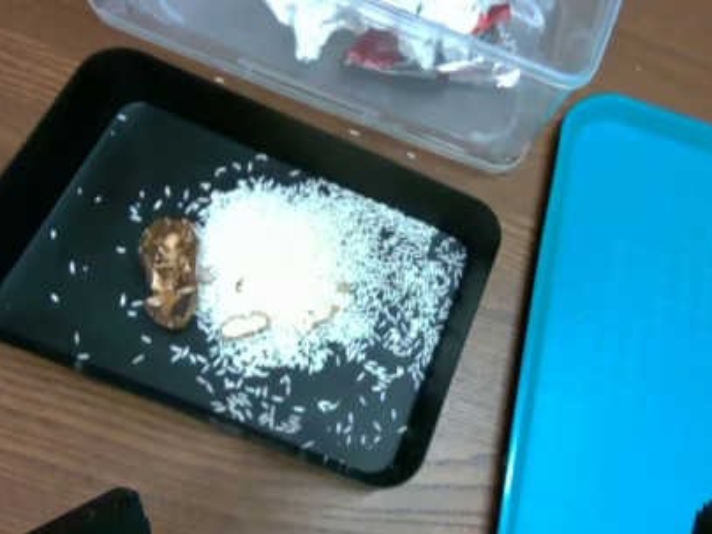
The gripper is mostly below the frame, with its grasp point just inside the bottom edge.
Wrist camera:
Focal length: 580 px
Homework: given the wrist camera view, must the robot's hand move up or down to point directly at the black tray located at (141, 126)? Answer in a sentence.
In the gripper's camera frame, the direction toward the black tray is up.
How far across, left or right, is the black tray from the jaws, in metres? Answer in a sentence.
Centering the tool tip on the black tray calls for a sideways translation of 0.18 m to the left.
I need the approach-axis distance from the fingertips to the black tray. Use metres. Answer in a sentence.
The black tray lies ahead of the gripper tips, along the gripper axis, by 0.31 m.
